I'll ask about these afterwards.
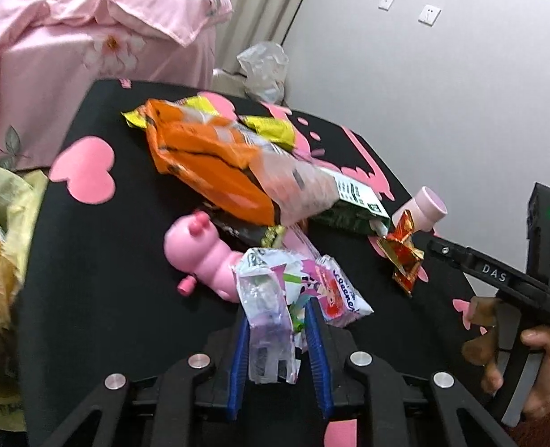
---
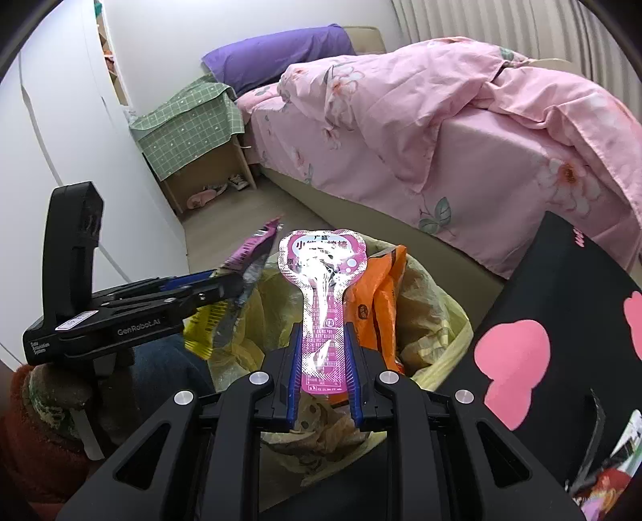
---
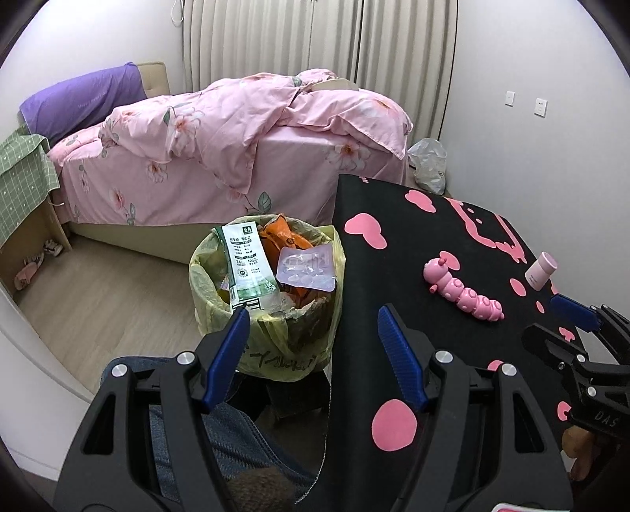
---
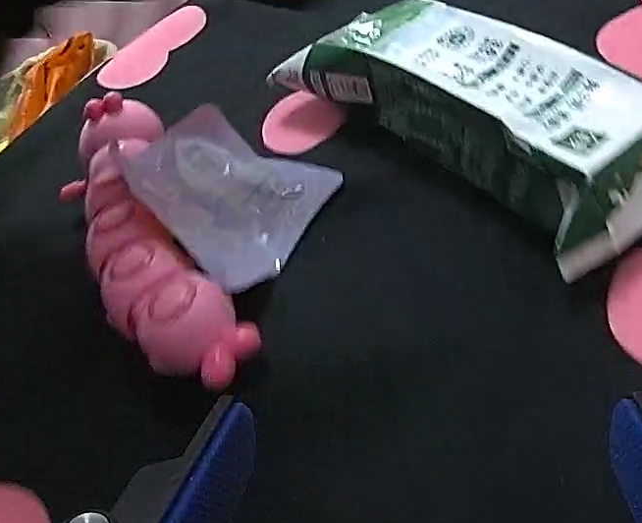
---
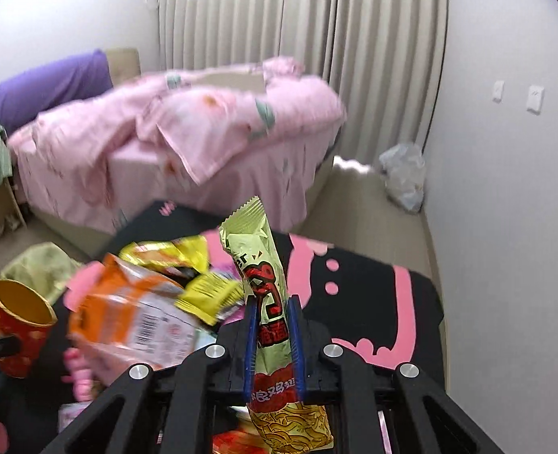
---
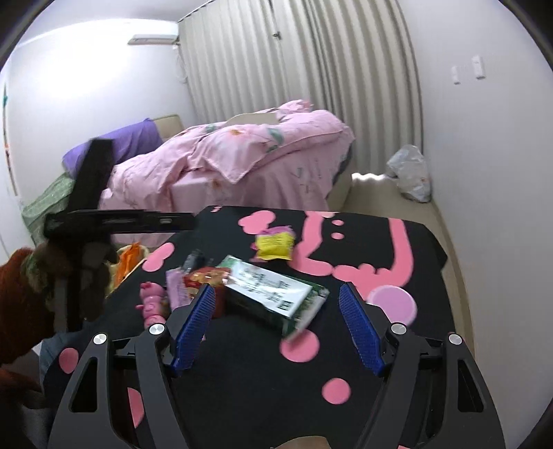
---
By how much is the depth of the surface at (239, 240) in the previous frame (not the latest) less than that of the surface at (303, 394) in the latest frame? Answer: 4.6 cm
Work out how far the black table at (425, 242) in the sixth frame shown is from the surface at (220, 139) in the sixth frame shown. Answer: 53.2 cm
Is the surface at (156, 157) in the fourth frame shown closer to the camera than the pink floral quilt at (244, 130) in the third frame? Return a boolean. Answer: True
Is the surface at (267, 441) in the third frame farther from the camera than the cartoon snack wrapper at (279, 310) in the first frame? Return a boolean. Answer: True
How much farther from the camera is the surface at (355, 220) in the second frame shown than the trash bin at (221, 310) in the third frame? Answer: 55.8 cm
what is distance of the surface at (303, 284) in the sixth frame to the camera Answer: 24.7 cm
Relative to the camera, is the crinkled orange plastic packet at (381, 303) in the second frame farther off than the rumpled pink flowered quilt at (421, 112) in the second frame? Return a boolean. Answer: False
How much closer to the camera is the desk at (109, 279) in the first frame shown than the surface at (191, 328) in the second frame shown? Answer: 2.9 cm
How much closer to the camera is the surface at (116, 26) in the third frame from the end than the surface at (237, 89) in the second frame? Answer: 35.7 cm
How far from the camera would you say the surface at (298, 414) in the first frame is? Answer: 13.6 cm
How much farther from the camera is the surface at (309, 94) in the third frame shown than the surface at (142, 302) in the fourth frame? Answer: 38.4 cm
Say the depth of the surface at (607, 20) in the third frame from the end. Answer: 26.2 cm
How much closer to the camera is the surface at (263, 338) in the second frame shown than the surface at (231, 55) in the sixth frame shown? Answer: 157.5 cm
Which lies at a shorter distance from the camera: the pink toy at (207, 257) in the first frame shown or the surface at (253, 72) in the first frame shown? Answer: The pink toy at (207, 257) in the first frame shown
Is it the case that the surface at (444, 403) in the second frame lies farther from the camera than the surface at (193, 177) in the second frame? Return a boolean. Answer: False
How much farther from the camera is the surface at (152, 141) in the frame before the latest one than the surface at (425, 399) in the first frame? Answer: 40.8 cm
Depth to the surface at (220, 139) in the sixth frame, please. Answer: 51.3 cm
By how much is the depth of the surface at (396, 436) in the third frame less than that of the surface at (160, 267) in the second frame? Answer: 61.0 cm
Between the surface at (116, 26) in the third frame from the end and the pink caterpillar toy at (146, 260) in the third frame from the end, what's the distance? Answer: 85.5 cm
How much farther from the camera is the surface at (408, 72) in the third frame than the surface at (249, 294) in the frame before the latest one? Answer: 150.5 cm
